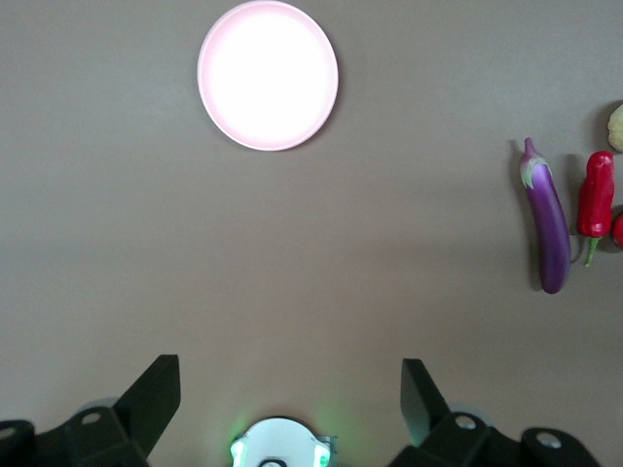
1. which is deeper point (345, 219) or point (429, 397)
The more distant is point (345, 219).
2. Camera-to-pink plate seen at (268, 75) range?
The camera is 54.4 cm from the pink plate seen at (268, 75).
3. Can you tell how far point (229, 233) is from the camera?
The camera is 62.0 cm from point (229, 233).
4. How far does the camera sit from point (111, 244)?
Its depth is about 63.6 cm.
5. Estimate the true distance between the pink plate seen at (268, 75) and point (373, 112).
The distance is about 16.3 cm.
